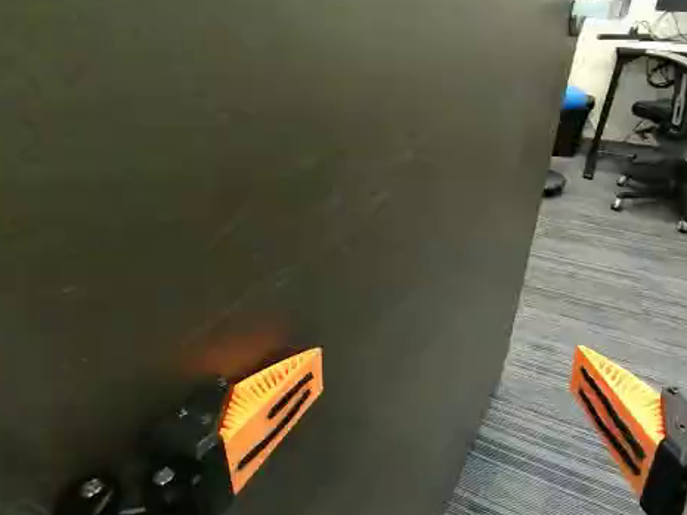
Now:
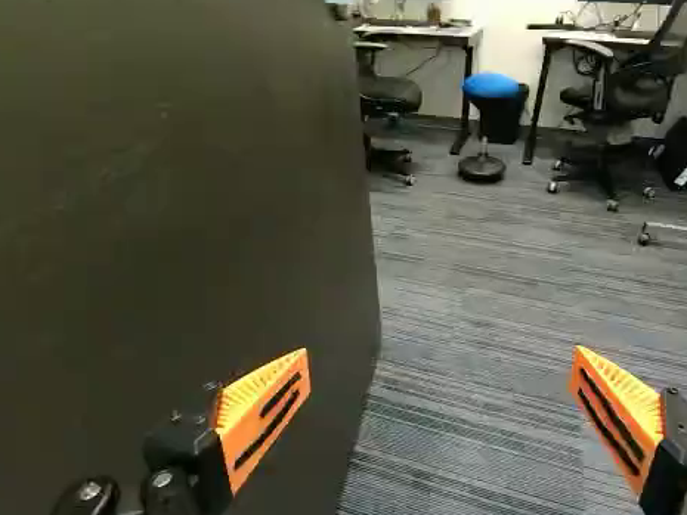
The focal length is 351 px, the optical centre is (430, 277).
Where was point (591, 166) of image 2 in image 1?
[661, 183]
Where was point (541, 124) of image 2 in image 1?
[605, 137]
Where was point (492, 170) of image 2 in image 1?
[552, 184]
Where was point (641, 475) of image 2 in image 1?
on the gripper
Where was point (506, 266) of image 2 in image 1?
[566, 286]
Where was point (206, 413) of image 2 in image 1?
on the gripper
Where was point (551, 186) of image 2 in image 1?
[616, 203]
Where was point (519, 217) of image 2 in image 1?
[580, 235]
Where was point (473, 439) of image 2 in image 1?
[539, 477]
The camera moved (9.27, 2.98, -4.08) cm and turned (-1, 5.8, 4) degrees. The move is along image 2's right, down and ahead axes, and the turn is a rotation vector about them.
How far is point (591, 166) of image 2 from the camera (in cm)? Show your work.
In image 1: (661, 183)
Lens distortion: small
Corrected for the turn = (661, 183) rotated by (1, -5.8, -4) degrees = (607, 168)
Shift in x = 607 - 591 = 16 px
Pixels from centre = 607 - 430 = 177 px
Depth = (focal length * move right - pixels from centre * move ahead) / shift = (351 * 9.27 - 177 * (-4.08)) / 16 = (3253.77 - (-722.16)) / 16 = 3975.93 / 16 = 248.5 cm
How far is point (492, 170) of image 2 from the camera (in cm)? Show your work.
In image 1: (552, 184)
Lens distortion: small
Corrected for the turn = (552, 184) rotated by (1, -5.8, -4) degrees = (507, 173)
Shift in x = 507 - 492 = 15 px
Pixels from centre = 507 - 430 = 77 px
Depth = (focal length * move right - pixels from centre * move ahead) / shift = (351 * 9.27 - 77 * (-4.08)) / 15 = (3253.77 - (-314.16)) / 15 = 3567.93 / 15 = 237.9 cm
